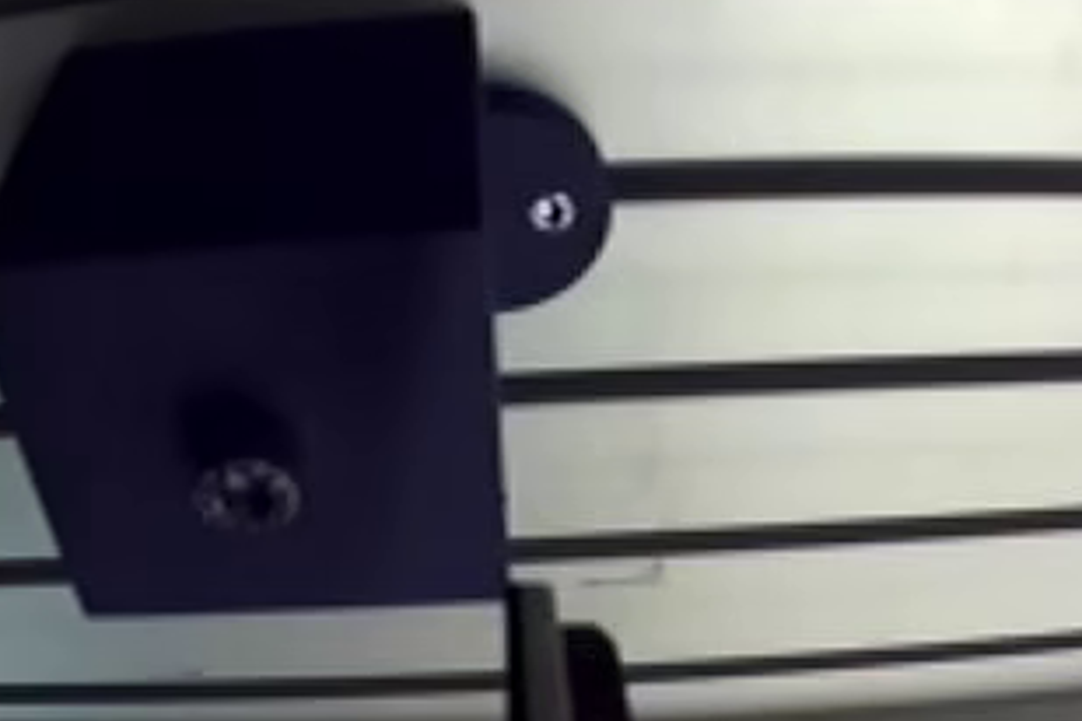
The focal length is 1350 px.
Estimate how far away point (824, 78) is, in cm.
23.4
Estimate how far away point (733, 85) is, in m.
0.235
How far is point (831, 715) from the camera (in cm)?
36.9
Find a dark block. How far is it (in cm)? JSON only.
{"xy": [225, 274], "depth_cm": 17.9}
